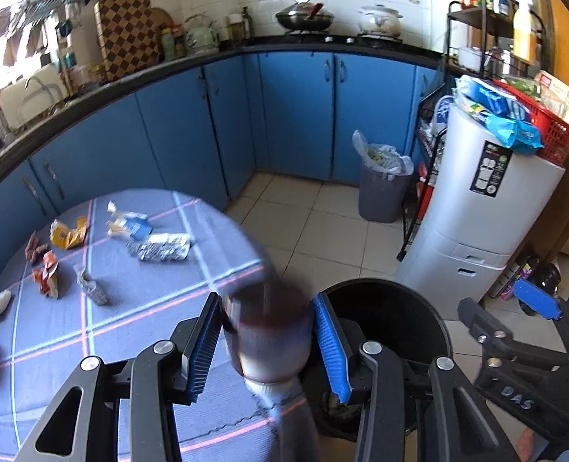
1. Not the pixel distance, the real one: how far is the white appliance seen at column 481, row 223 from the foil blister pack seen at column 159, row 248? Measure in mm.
713 mm.
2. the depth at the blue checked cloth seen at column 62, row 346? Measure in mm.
190 mm.
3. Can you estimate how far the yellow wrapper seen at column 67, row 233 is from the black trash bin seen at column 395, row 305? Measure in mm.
544 mm.
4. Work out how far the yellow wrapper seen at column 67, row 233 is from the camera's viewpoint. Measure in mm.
308 mm.
